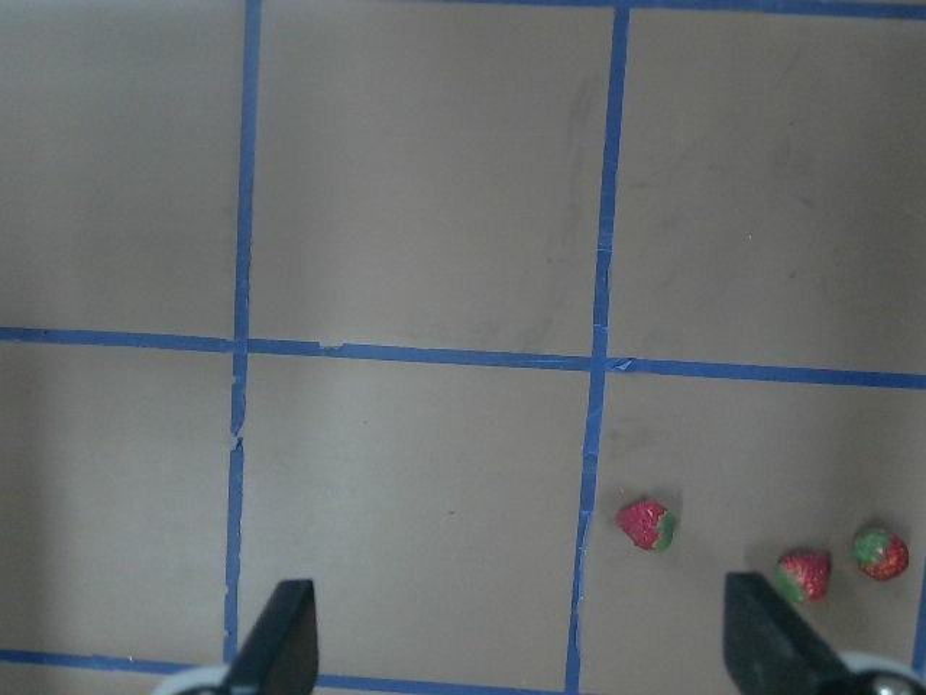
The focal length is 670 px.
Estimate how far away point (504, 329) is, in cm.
45.0
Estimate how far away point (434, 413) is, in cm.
45.7
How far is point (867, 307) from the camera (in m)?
0.440
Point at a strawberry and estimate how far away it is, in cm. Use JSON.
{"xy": [883, 556], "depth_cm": 42.7}
